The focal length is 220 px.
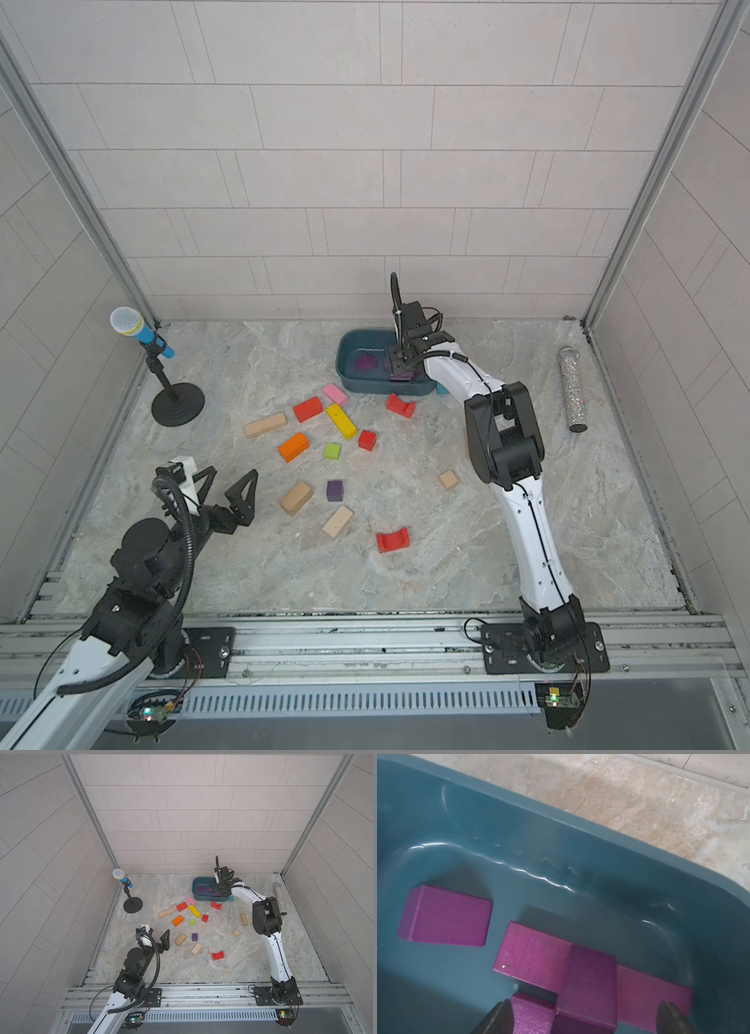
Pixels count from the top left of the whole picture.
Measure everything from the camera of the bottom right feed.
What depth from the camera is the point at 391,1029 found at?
0.486ft

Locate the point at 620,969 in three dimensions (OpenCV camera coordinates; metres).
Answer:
(0.036, 0.043, 0.131)

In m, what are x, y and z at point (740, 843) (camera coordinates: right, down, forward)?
(0.142, -0.037, 0.158)

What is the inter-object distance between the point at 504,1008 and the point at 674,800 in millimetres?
178

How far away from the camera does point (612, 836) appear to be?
0.099 m

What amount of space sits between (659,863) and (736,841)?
114 millimetres

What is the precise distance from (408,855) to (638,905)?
165mm

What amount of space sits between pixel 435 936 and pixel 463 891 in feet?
0.115

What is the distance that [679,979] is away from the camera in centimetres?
14.1

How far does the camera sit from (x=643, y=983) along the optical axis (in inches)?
5.13

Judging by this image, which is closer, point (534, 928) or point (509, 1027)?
point (509, 1027)

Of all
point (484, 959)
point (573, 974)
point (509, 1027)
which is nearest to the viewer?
point (509, 1027)

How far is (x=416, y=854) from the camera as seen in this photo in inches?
6.54

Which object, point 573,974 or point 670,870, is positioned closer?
point 670,870

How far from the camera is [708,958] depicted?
123 mm

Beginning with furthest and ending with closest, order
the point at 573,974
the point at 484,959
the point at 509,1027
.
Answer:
1. the point at 484,959
2. the point at 573,974
3. the point at 509,1027

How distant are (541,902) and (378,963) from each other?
4.30 inches

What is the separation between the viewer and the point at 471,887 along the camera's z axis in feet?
0.529

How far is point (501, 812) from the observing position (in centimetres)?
11.4

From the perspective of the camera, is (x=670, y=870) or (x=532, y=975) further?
(x=532, y=975)

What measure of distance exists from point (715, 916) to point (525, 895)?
0.388 ft

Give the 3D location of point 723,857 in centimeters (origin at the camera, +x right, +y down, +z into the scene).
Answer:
(12.6, -2.6, 15.7)

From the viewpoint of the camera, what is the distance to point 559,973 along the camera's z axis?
0.448 ft
